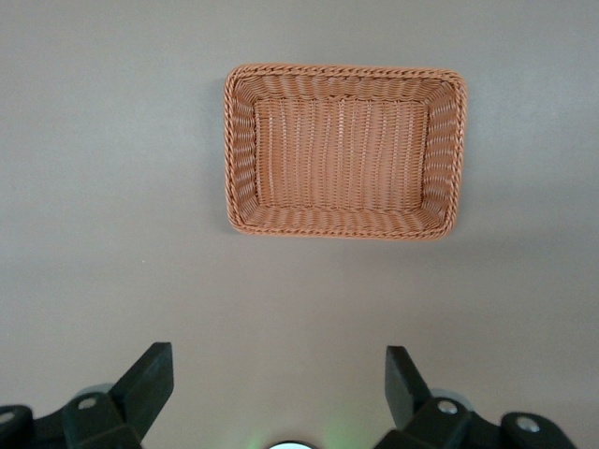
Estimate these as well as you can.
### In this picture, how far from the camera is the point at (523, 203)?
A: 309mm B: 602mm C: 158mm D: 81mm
B

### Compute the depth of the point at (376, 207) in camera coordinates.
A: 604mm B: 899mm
A

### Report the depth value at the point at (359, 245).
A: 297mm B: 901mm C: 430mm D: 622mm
D

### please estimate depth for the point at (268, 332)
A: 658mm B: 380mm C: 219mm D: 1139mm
A

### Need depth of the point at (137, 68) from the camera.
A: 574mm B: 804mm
A

